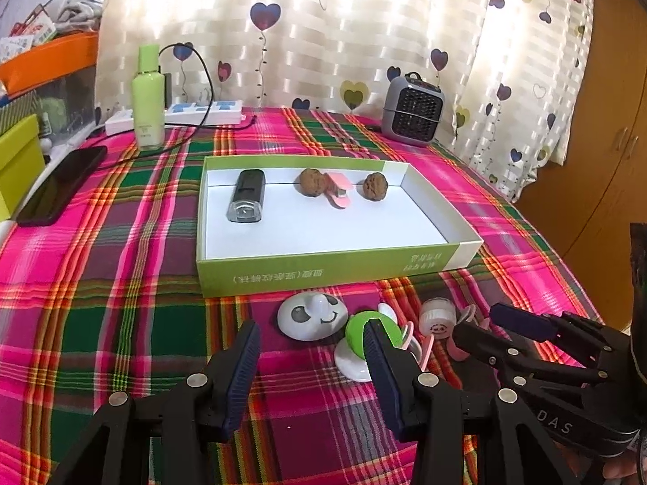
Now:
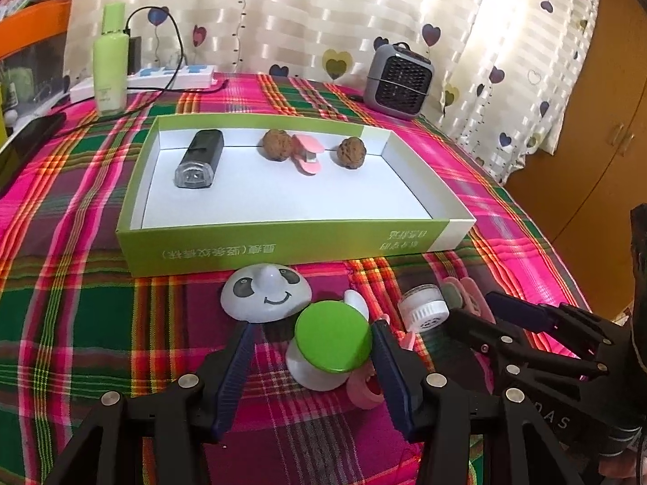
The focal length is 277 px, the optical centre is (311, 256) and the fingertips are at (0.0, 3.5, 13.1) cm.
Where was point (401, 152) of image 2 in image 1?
[418, 182]
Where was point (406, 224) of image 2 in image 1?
[423, 249]
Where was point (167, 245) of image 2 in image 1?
[237, 272]
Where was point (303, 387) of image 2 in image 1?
[348, 379]
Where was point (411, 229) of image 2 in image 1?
[428, 252]
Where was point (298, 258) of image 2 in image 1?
[340, 280]
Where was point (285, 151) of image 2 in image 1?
[320, 188]
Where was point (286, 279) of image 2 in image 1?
[330, 302]
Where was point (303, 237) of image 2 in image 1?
[343, 263]
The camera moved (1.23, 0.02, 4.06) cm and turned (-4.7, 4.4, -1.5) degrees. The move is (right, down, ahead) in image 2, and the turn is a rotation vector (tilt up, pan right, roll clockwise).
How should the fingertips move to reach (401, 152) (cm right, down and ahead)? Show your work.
Match in image 1: (418, 182)
Lens distortion: too large to triangulate
Estimated depth: about 26.4 cm
Right of the camera: about 9.5 cm
Down from the camera: about -10.9 cm
Offset = (right, down, depth) - fingertips = (9.5, -10.9, 26.4) - (0.0, 3.5, 13.1) = (9.5, -14.4, 13.3) cm
Is that point where the fingertips would close? no
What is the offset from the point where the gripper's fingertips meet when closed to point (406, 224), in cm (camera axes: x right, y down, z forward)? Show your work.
Match in image 1: (423, 249)
Lens distortion: small
With the camera's turn undone = (423, 249) rotated by (4.7, -4.4, 1.5) degrees = (400, 229)
Parallax in x = 400 - 406 = -6 px, too small to triangulate
Estimated depth: about 16.2 cm
Right of the camera: about 5.8 cm
Down from the camera: about -2.0 cm
Offset = (right, down, depth) - fingertips = (5.8, -2.0, 16.2) - (0.0, 3.5, 13.1) = (5.8, -5.5, 3.1) cm
Is that point where the fingertips would close? no
